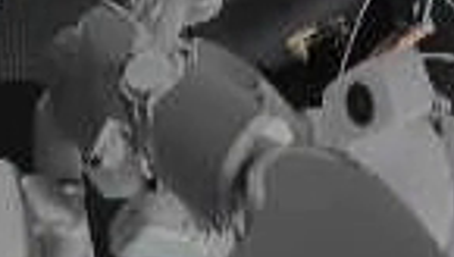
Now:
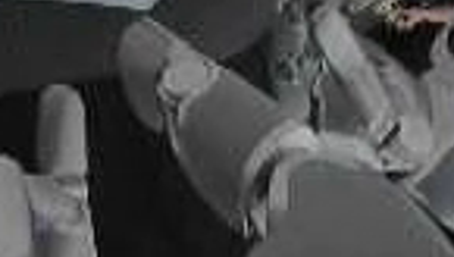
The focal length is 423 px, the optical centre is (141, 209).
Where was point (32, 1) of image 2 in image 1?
out of view
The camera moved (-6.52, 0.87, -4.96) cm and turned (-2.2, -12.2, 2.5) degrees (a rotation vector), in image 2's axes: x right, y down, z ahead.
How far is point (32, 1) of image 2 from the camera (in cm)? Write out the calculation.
In image 1: out of view, so can't triangulate
Estimated depth ≈ 26.3 cm
